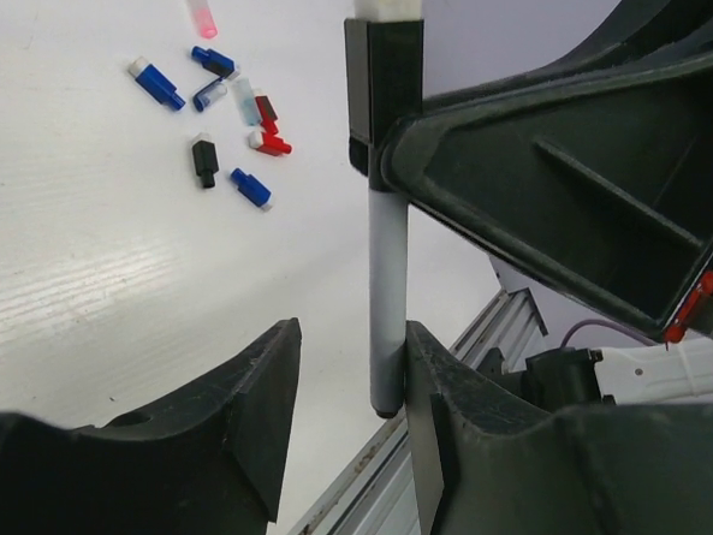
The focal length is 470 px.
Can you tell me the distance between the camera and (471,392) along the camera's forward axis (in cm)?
8.5

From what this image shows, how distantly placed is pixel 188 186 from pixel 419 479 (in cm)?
28.6

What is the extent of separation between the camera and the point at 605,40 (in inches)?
5.28

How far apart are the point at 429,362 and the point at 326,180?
38.2cm

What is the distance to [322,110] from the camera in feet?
1.640

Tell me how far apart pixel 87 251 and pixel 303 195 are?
20.4cm

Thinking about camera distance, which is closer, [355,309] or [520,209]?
[520,209]

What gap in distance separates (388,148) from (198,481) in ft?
0.214

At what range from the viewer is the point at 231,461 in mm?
78

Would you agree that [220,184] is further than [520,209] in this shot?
Yes

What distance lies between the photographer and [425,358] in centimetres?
10.4

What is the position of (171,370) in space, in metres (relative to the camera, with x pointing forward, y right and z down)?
(0.282, -0.111, 0.062)

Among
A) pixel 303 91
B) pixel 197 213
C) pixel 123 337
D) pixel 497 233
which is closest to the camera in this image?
pixel 497 233

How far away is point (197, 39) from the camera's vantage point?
38.8cm

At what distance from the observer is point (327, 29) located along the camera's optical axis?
56.5 centimetres

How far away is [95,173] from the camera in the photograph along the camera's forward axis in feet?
0.932

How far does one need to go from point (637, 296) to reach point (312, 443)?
28.3 centimetres

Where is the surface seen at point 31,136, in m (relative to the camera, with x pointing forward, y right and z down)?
(0.263, -0.179, -0.072)

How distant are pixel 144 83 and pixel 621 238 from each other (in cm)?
32.3

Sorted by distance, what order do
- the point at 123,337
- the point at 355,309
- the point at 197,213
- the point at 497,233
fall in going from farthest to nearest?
the point at 355,309, the point at 197,213, the point at 123,337, the point at 497,233

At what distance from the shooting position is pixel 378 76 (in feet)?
0.292

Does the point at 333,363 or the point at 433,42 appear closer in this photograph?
the point at 333,363

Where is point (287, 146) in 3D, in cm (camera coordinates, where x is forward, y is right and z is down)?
(41.7, -6.0, -10.7)
